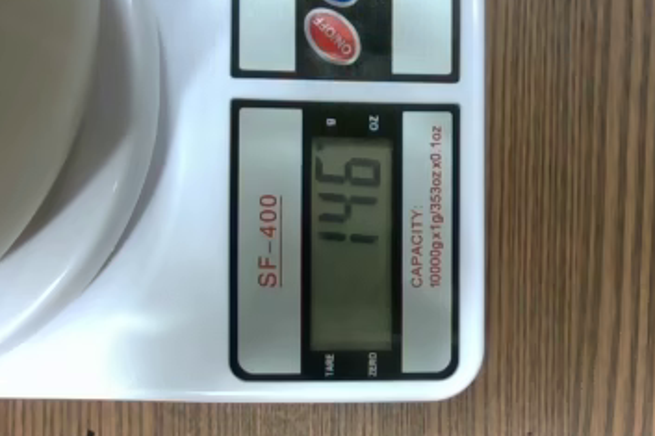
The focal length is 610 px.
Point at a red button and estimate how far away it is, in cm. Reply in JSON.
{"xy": [333, 38], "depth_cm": 14.7}
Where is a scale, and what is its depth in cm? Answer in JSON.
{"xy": [242, 264], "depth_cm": 14.6}
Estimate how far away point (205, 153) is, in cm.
14.5
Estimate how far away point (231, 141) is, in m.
0.145
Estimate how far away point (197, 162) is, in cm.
14.5
